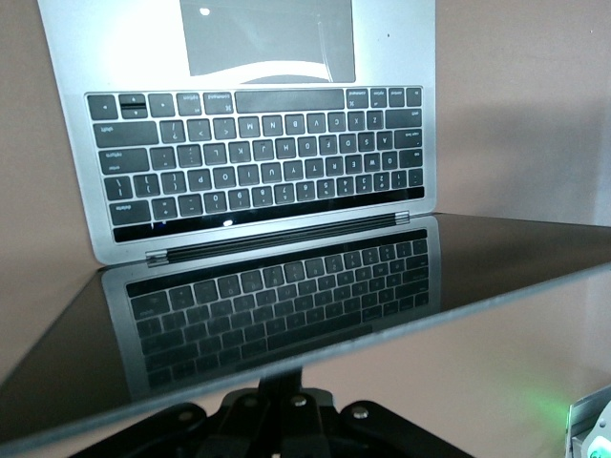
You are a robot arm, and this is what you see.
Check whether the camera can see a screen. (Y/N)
Y
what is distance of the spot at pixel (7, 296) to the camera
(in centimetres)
Around 25.4 centimeters
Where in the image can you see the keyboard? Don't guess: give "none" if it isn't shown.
(259, 162)
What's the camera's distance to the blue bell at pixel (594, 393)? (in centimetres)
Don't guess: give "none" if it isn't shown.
none
